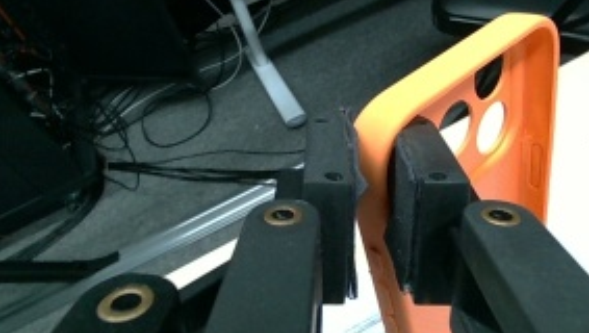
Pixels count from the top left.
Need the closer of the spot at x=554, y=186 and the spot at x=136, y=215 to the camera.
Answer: It's the spot at x=554, y=186.
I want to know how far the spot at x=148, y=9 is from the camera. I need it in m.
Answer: Depth: 1.39 m.
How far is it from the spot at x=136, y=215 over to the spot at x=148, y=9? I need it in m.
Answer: Around 0.62 m.
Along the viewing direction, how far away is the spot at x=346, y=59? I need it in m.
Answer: It's about 1.59 m away.
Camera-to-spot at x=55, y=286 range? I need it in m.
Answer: The spot at x=55, y=286 sits about 1.27 m away.
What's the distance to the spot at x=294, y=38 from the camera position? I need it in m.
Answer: It's about 1.77 m away.
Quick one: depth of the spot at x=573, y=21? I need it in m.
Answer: About 0.73 m from the camera.
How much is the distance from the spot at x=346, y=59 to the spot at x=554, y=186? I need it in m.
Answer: ~1.34 m
